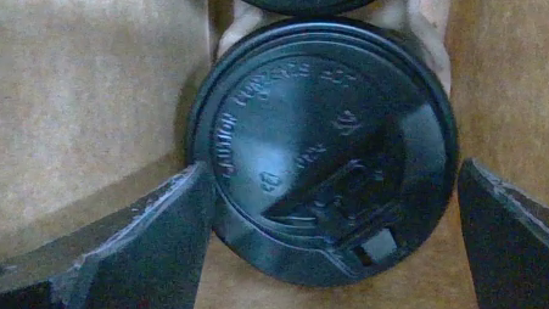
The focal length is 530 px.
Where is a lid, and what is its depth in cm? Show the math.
Position in the image: (323, 135)
Endpoints: (278, 24), (372, 274)
Span in the image = √((372 − 278)² + (274 − 24)²) = 267 px
Real span ≈ 7.7 cm
Depth = focal length × real span / span in the image = 530 × 7.7 / 267 = 15.3 cm
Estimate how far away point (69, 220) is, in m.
0.120
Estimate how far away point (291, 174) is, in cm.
15.1
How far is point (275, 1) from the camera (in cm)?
14.4
